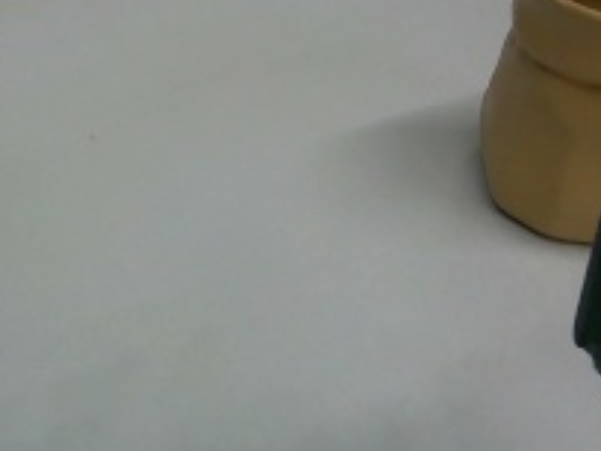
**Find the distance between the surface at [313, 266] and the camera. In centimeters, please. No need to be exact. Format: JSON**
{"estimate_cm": 21}

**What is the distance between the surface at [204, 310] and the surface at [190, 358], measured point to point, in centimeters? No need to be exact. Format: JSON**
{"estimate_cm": 2}

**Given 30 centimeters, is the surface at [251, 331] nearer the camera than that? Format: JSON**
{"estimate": true}

